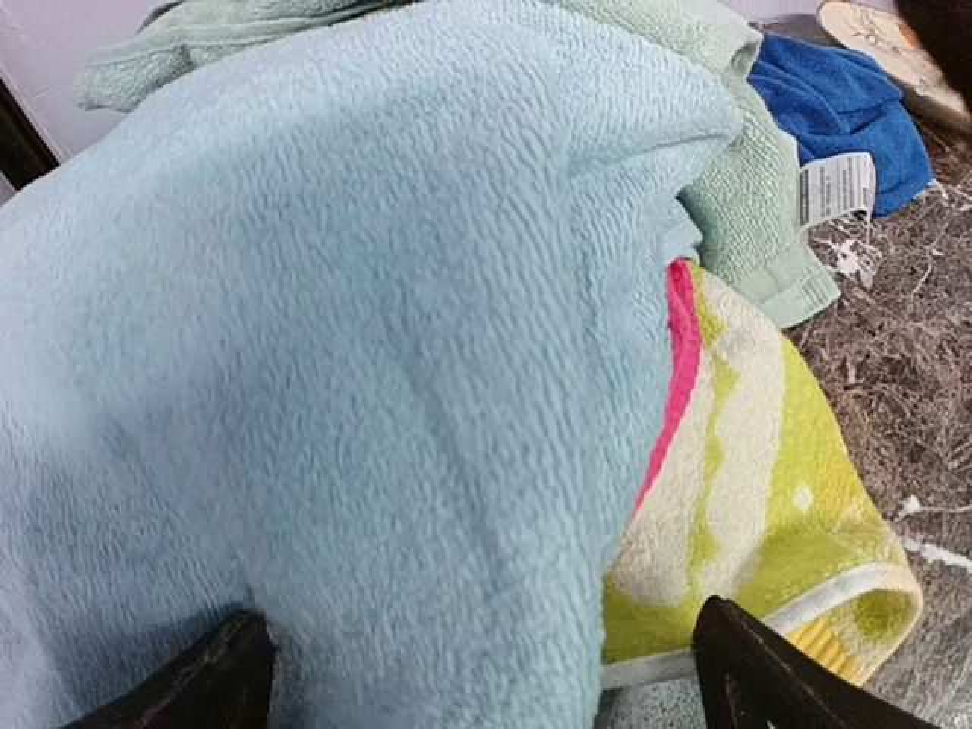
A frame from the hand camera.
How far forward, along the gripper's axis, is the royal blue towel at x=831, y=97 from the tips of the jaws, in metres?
0.17m.
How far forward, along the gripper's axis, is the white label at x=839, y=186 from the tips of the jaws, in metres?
0.08m.
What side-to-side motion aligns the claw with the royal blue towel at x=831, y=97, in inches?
7in to the right.
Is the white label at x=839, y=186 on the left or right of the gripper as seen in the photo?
Right.
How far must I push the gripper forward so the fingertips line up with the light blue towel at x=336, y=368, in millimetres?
8mm.
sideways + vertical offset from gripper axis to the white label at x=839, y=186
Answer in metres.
0.11m to the right, then 0.09m up.
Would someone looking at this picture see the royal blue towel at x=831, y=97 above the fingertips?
Yes.
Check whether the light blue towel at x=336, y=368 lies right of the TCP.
No.
